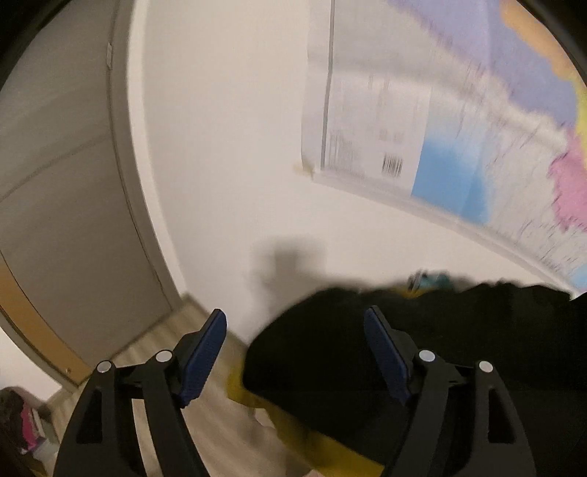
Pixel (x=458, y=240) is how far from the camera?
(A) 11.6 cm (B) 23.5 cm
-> (B)
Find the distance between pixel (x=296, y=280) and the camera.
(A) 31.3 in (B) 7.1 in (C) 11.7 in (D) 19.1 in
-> (D)
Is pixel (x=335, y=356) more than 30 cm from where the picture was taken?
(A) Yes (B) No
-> (B)
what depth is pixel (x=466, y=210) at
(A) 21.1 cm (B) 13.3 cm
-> (A)
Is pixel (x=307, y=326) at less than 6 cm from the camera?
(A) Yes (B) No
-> (B)
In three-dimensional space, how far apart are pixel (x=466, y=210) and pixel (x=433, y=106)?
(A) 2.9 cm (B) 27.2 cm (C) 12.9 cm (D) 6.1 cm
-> (C)
